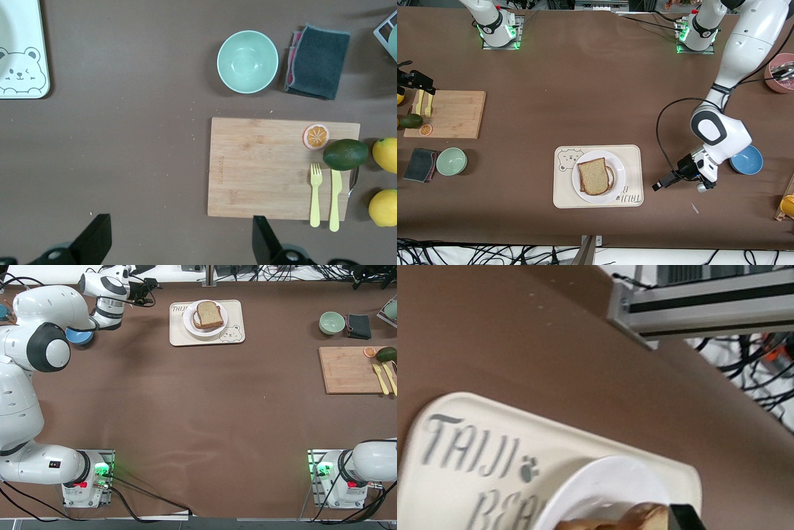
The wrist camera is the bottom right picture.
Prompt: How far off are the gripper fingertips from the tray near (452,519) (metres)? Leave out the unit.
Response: 0.153

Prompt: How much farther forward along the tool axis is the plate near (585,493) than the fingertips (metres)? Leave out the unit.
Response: 0.206

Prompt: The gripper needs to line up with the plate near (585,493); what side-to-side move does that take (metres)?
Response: right 0.031

